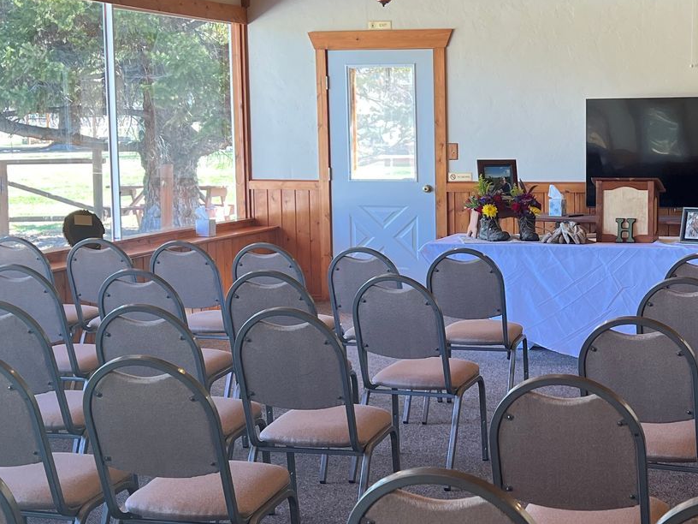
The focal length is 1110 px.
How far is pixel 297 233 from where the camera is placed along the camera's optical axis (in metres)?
11.1

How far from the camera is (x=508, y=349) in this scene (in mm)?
5889

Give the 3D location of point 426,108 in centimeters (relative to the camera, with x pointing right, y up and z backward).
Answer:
(73, 144, -1043)

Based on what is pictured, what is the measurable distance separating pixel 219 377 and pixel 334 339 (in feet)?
4.22

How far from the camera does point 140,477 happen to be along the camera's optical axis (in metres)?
5.27

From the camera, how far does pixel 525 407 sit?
293 centimetres

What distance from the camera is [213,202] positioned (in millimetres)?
10879

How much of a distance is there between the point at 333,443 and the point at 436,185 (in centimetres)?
651

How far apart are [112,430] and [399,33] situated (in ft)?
24.7

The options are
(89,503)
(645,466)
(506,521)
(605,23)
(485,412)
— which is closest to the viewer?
(506,521)

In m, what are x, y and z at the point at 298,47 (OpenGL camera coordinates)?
(-0.46, 2.06, -10.85)

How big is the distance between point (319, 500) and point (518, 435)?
2.06 metres

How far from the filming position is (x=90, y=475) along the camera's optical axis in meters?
3.74

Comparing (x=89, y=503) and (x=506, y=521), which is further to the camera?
(x=89, y=503)

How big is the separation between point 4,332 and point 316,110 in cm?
640

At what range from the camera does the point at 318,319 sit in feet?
13.6

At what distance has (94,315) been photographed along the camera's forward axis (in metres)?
6.64

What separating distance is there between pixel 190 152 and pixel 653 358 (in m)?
7.26

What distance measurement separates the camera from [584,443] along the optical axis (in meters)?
2.93

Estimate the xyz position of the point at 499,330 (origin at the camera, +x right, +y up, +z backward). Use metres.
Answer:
(0.81, -0.37, -5.95)

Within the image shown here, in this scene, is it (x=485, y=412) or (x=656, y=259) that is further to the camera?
(x=656, y=259)

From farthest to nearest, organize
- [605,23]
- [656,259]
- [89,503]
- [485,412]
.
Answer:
[605,23] > [656,259] > [485,412] > [89,503]

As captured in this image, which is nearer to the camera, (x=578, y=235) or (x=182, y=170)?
(x=578, y=235)
